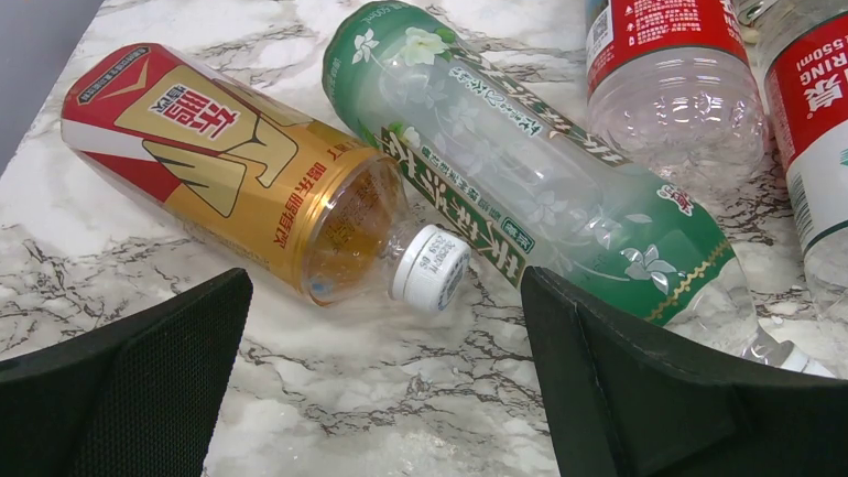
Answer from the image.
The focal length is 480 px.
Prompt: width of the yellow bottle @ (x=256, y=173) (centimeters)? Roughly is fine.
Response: 6 cm

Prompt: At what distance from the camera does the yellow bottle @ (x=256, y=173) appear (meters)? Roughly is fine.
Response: 0.17 m

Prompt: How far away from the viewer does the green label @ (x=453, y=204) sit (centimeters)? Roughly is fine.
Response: 18 cm

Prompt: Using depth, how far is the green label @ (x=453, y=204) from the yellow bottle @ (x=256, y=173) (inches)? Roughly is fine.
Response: 3 in

